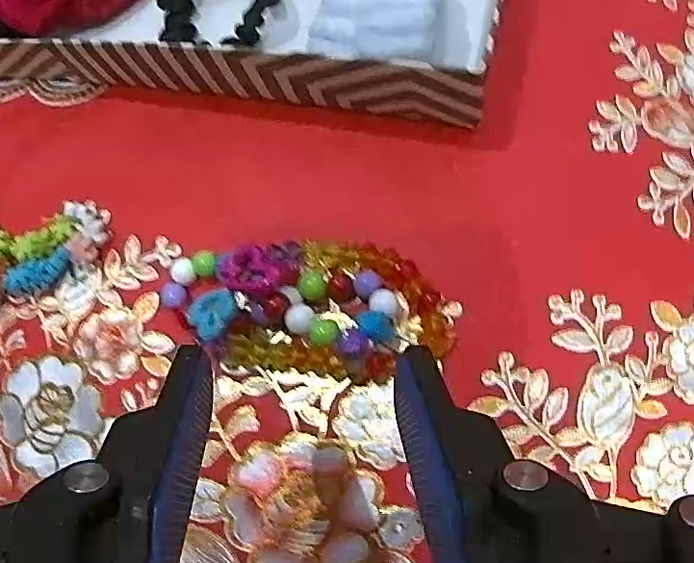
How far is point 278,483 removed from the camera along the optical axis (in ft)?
0.606

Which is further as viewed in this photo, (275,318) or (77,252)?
(77,252)

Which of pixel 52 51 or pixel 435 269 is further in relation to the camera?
pixel 52 51

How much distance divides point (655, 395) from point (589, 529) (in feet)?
0.403

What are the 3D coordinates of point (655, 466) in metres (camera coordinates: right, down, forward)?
(0.099, 0.061, 0.166)

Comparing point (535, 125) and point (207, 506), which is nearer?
point (207, 506)

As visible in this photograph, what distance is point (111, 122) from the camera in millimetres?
239

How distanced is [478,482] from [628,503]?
114 mm

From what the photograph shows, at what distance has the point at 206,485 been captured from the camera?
0.188m

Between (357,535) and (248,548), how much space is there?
0.117ft

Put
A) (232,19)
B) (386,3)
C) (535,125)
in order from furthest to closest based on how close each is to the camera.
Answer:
(232,19) > (535,125) > (386,3)

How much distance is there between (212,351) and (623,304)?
140mm

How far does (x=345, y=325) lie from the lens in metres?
0.190

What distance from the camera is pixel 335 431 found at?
7.38 inches

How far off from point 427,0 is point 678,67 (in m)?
0.112

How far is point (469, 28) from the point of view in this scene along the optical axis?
0.724 ft

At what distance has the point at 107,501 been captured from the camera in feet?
0.246

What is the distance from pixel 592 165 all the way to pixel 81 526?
7.67 inches

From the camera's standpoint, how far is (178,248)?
215 millimetres

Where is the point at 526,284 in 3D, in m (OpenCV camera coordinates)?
(0.060, 0.002, 0.192)

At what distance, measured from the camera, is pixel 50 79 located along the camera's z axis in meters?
0.249

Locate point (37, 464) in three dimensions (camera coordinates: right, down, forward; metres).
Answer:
(-0.115, 0.073, 0.197)

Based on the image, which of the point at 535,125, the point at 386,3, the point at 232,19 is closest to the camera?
the point at 386,3
